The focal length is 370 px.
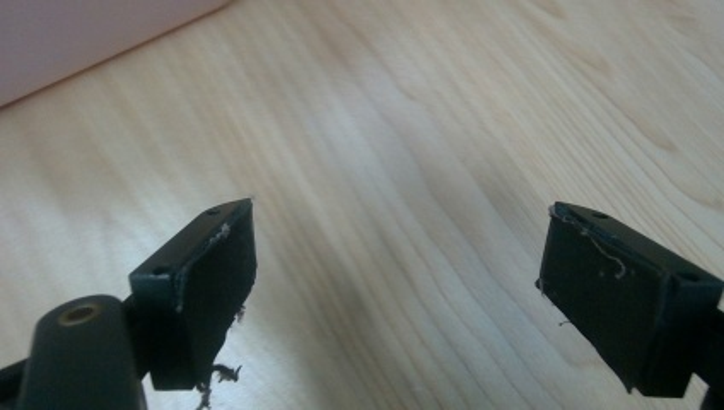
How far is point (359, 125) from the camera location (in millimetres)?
151

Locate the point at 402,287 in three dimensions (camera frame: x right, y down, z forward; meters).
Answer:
(0.016, 0.031, 0.139)

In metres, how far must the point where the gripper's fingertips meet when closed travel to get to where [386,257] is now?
0.03

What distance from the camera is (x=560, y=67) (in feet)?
0.56

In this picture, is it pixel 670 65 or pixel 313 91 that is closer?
pixel 313 91

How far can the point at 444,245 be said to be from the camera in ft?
0.47

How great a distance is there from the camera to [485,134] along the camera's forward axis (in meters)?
0.16

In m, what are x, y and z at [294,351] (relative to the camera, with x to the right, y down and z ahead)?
(-0.023, 0.051, 0.129)

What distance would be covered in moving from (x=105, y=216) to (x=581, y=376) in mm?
186

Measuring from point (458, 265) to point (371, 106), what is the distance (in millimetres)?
73

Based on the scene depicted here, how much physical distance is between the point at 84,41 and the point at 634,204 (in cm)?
23.2

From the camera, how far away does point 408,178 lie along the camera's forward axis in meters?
0.15

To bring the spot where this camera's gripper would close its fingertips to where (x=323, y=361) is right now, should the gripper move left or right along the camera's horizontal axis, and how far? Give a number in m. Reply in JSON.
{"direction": "left", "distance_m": 0.022}

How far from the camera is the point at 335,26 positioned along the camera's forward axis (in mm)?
160

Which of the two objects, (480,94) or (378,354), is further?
(480,94)

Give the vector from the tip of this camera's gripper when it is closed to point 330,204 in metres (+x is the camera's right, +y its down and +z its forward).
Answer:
(-0.021, -0.009, 0.030)

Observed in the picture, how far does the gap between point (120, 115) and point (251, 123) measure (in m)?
0.05

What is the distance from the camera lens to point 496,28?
0.17m

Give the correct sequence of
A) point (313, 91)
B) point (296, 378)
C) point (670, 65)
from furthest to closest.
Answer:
point (670, 65)
point (313, 91)
point (296, 378)

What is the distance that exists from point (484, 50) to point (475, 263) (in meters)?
0.10

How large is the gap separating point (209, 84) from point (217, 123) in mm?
17

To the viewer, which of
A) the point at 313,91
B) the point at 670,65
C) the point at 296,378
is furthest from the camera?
the point at 670,65

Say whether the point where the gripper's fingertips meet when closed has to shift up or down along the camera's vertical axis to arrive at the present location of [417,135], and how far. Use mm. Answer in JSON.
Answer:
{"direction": "up", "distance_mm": 37}

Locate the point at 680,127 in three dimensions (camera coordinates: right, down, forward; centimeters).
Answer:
(15.0, -3.7, 17.2)

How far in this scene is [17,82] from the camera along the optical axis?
0.13m

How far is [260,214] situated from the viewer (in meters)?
0.14
